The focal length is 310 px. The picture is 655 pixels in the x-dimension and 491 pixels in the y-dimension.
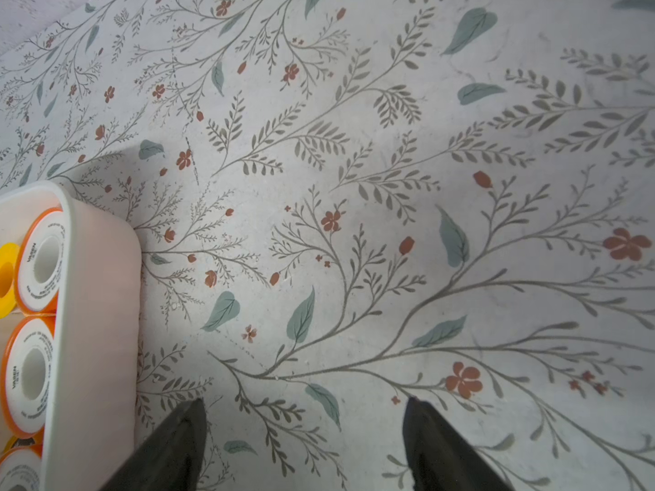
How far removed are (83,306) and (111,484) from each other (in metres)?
0.160

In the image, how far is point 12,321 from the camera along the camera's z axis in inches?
9.85

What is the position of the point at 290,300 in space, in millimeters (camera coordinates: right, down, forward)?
(-25, 33, 194)

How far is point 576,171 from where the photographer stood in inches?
6.29

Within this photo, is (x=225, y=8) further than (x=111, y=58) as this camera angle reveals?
No

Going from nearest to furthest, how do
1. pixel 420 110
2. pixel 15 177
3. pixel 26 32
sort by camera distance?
pixel 420 110 → pixel 15 177 → pixel 26 32

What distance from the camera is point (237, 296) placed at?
207 mm

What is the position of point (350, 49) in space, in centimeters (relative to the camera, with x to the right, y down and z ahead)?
(1.5, -12.7, 21.5)

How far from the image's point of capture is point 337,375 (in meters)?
0.177

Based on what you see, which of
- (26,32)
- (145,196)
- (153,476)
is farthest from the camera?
(26,32)

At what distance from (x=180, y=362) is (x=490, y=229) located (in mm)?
213

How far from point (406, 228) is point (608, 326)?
9.5 centimetres

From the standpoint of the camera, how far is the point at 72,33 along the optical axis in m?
0.354

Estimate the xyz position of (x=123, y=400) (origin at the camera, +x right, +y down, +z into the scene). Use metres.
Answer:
(-0.141, 0.100, 0.198)

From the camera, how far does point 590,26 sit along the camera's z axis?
170mm

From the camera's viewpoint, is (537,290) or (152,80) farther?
(152,80)

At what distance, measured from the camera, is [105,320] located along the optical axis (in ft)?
0.629

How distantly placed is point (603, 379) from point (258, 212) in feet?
0.649

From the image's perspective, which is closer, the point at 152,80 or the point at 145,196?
the point at 145,196

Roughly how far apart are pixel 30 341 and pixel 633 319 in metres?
0.341

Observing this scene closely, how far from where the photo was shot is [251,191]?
220mm

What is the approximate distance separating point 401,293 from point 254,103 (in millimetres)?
173

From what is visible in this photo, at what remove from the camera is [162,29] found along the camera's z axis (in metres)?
0.293
